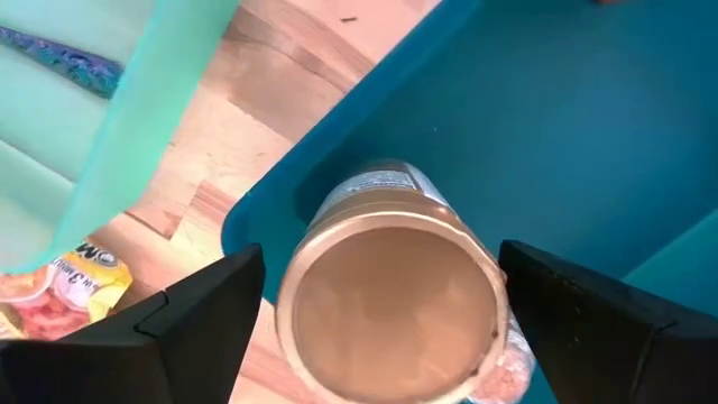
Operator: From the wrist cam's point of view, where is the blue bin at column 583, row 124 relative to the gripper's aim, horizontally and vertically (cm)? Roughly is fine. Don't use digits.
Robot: Right ten centimetres, up three centimetres
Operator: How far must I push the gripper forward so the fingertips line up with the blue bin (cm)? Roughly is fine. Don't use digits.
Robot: Nine centimetres
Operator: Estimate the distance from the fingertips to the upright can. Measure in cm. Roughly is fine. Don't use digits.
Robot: Two centimetres
